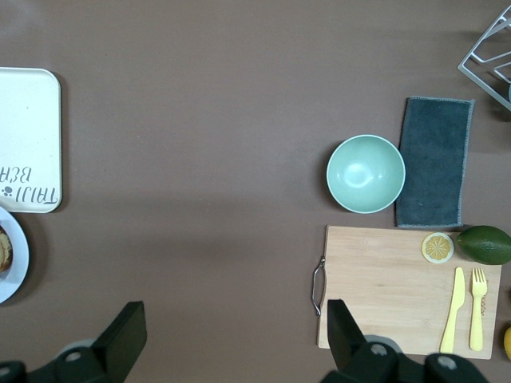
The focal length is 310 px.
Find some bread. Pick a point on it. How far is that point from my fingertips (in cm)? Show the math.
Where the fingertips would meet: at (237, 305), depth ≈ 16.4 cm
Bread: at (5, 246), depth ≈ 56.4 cm
Forward = object depth − fingertip depth = 56.4 − 16.4 = 40.0 cm
Right of the fingertips ≈ -45.2 cm
Down from the fingertips ≈ 4.0 cm
Distance = √(forward² + right² + down²) = √(40.0² + (-45.2)² + 4.0²) = 60.5 cm
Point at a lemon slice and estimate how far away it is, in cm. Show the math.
Location: (437, 247)
Edge pixels: (421, 248), (453, 248)
Apparent size = 453 − 421 = 32 px
Real size ≈ 5.9 cm
Depth = focal length × real size / apparent size = 310 × 5.9 / 32 = 57.2 cm
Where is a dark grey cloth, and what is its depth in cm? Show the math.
Location: (433, 145)
Edge pixels: (426, 226), (439, 98)
Apparent size = √((439 − 426)² + (226 − 98)²) = 129 px
Real size ≈ 23.7 cm
Depth = focal length × real size / apparent size = 310 × 23.7 / 129 = 57.0 cm
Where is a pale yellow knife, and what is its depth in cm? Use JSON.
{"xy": [458, 291], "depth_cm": 57.3}
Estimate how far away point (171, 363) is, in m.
0.603
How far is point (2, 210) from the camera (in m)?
0.564
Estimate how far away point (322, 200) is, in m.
0.577
